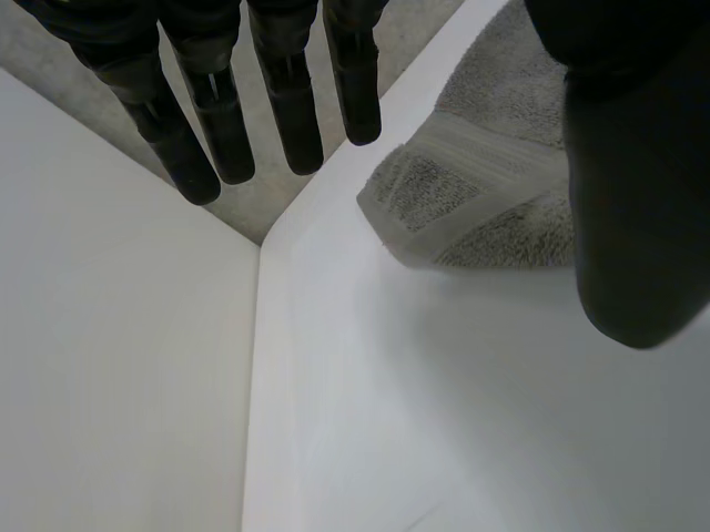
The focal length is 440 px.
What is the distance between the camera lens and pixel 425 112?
443 mm

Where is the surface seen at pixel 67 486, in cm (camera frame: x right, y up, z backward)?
(-16.3, -12.2, -24.4)

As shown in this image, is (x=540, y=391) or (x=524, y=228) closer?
(x=540, y=391)

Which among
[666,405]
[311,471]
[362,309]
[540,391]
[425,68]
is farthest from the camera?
[425,68]

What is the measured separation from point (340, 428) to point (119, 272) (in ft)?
0.90

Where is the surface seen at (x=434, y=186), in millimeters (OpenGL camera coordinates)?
(56, 59, -310)

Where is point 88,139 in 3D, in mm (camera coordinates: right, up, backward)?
(-339, 166, -546)

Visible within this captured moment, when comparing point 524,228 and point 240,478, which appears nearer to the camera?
point 524,228

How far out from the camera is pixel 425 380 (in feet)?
0.72

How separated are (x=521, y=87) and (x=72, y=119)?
0.54m

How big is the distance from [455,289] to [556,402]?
9.0 centimetres

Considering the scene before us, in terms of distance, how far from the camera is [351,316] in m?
0.32

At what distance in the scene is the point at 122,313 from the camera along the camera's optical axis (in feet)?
1.20

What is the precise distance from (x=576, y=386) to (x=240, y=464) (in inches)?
10.47

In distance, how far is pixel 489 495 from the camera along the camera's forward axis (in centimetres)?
15.8

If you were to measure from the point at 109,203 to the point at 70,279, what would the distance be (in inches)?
5.92

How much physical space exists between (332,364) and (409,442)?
0.11 meters

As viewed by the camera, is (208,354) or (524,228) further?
(208,354)

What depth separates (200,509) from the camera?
0.29 metres

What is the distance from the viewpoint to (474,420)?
18.2 centimetres

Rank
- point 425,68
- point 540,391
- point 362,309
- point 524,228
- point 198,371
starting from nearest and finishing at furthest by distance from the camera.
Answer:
point 540,391, point 524,228, point 362,309, point 198,371, point 425,68

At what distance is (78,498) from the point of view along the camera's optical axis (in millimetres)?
243

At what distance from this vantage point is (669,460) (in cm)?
12.3
